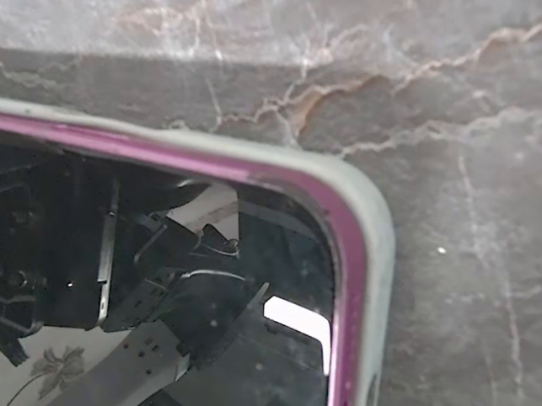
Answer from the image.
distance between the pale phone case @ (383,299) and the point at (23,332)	7.6 cm
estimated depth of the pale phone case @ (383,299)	9.2 cm
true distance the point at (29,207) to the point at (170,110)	3.2 cm
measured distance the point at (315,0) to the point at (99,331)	6.8 cm
